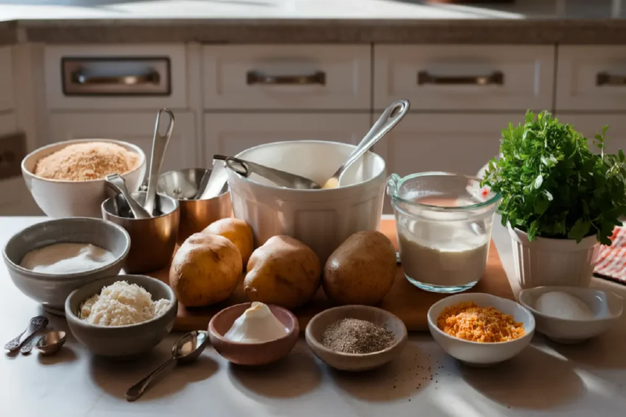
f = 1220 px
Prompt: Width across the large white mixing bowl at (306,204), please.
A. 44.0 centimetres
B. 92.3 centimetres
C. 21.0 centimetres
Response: C

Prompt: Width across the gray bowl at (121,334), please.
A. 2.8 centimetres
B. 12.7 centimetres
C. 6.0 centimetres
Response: B

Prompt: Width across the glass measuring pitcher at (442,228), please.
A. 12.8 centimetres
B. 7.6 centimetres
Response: A

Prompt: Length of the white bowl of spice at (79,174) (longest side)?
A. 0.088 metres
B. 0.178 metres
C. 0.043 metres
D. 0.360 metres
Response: B

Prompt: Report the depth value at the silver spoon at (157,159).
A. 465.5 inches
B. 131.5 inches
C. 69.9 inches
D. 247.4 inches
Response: C

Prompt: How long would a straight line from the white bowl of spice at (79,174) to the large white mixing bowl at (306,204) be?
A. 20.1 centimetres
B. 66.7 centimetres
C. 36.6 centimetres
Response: C

